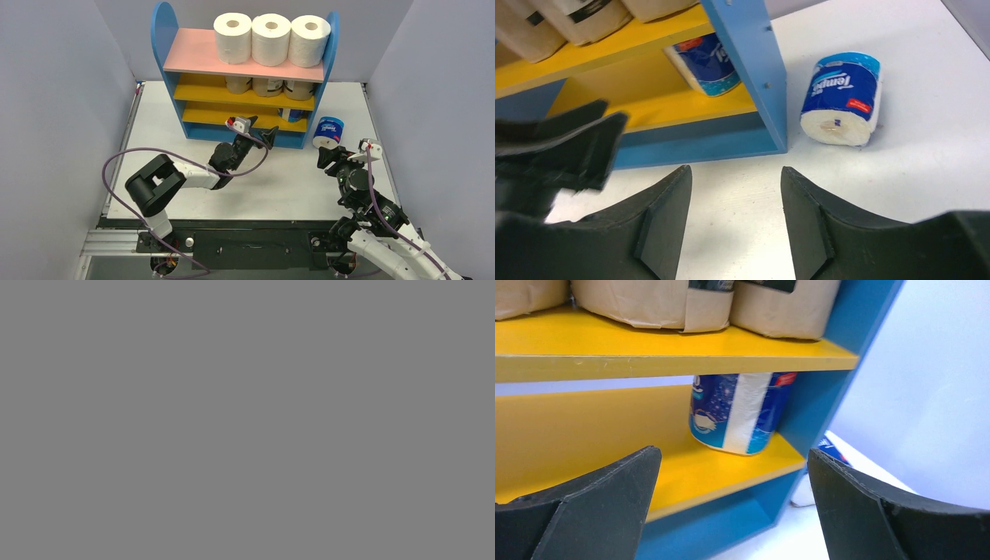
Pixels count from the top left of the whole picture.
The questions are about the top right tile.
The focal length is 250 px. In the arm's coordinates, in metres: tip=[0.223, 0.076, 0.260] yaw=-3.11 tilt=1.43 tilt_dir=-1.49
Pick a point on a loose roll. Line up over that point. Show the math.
Loose roll: pixel (843, 98)
Where the gripper would land: (806, 242)
Error right in the picture ≈ 0.087 m
Error up in the picture ≈ 0.161 m
Picture right, in the arm's axes = (cos(yaw), sin(yaw)) = (cos(-3.11), sin(-3.11)) = (-1.000, -0.032)
Picture up, in the arm's axes = (-sin(yaw), cos(yaw)) = (0.032, -1.000)
Move = error right × picture right + error up × picture up = 0.087 × (-1.000, -0.032) + 0.161 × (0.032, -1.000) = (-0.082, -0.164) m
Target = tip + move = (0.223, 0.076) + (-0.082, -0.164) = (0.141, -0.088) m
Distance to move = √((-0.082)² + (-0.164)²) = 0.183 m
Lined up already (within 0.02 m)? 0.183 ≥ 0.02, so no
